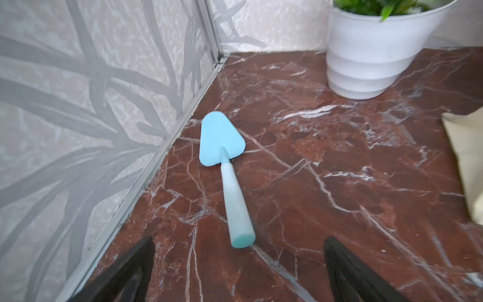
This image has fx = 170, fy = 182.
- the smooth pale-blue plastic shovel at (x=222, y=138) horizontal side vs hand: left
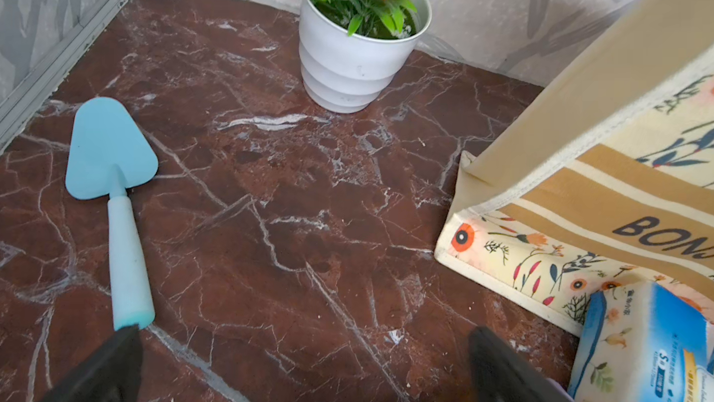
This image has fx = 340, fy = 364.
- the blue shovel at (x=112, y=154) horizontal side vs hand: left
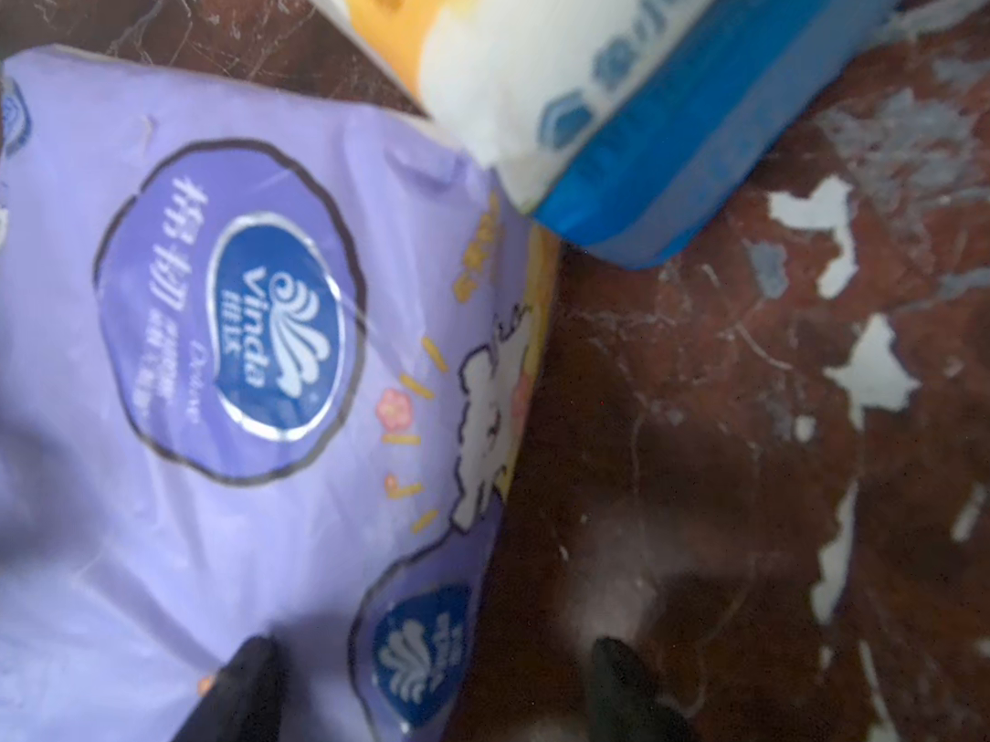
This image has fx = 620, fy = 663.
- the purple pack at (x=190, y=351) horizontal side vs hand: left
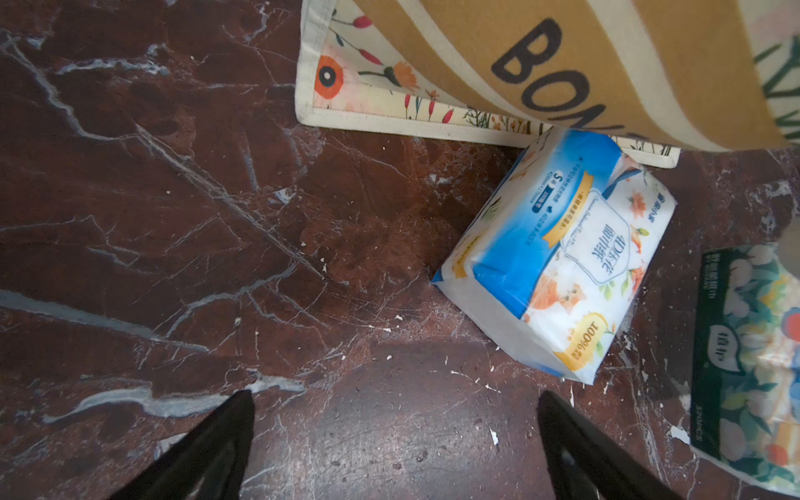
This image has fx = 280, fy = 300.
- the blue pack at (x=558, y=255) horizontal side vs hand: right
